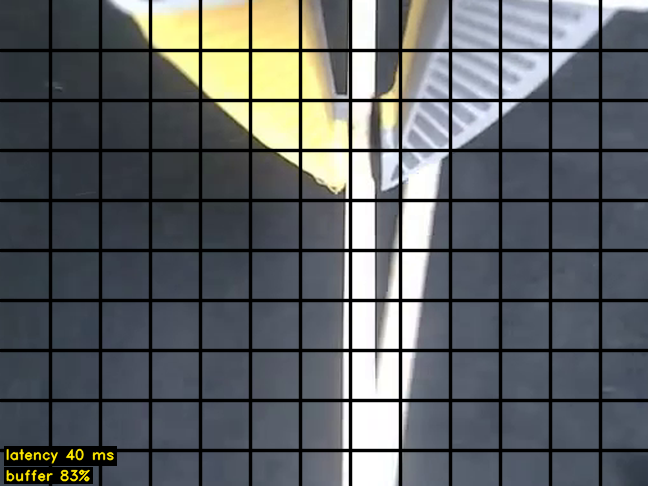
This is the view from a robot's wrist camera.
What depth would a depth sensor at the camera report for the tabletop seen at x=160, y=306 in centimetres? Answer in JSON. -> {"value_cm": 17.4}
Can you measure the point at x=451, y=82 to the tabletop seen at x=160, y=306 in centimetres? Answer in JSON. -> {"value_cm": 11.3}
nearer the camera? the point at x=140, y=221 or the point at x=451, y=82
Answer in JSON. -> {"value": "point at x=451, y=82"}
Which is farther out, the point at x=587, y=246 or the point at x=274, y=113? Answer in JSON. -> {"value": "point at x=587, y=246"}
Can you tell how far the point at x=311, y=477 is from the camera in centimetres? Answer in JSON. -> {"value_cm": 16.3}
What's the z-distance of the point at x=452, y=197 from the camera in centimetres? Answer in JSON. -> {"value_cm": 17.2}
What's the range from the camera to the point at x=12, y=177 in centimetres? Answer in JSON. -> {"value_cm": 18.4}
